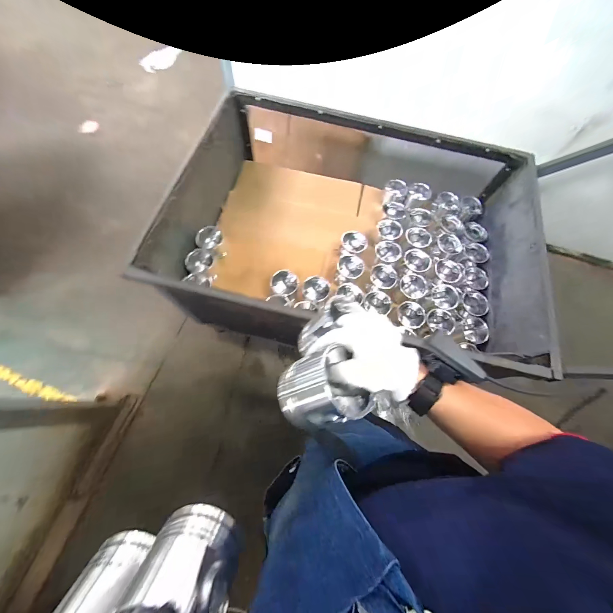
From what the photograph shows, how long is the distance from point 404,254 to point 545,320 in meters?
0.448

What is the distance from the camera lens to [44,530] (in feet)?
3.258

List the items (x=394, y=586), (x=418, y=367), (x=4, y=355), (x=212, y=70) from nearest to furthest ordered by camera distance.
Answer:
(x=394, y=586)
(x=418, y=367)
(x=4, y=355)
(x=212, y=70)

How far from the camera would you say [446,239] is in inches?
40.16

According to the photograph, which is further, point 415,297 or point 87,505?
point 87,505

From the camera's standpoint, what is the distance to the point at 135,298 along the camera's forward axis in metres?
1.230

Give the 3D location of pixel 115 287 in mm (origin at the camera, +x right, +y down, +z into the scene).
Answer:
(-880, -89, 1209)

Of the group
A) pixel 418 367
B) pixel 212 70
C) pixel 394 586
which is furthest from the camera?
pixel 212 70

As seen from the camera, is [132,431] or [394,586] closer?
[394,586]

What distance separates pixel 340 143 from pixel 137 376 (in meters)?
1.510

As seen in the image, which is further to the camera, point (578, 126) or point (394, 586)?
point (578, 126)

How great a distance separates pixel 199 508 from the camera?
1.016 ft

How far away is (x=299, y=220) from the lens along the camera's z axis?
111.6cm

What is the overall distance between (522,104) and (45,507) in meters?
2.590

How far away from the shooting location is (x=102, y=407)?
112.2cm

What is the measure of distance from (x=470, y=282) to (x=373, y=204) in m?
0.491

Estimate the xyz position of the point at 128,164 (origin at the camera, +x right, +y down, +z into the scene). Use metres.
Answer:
(-1.119, -0.891, 1.646)

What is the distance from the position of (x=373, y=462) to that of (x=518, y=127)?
1.683 meters

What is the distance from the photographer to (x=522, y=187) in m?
0.910

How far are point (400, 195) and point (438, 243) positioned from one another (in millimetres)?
273

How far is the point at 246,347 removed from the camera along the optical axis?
1.265 meters

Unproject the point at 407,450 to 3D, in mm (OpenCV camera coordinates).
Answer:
(151, 215, 392)

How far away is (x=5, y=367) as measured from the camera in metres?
1.221
